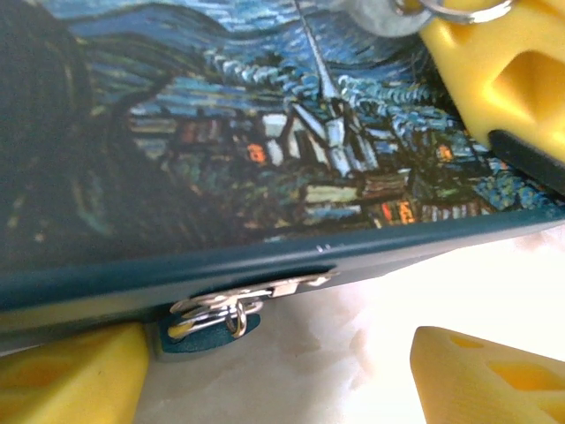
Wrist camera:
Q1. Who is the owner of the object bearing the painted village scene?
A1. The photo does not show this.

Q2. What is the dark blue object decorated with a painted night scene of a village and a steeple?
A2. It appears to be a decorative box.

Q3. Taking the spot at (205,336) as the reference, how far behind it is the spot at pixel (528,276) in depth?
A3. 82 mm.

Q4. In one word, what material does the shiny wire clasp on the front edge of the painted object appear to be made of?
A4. Metal

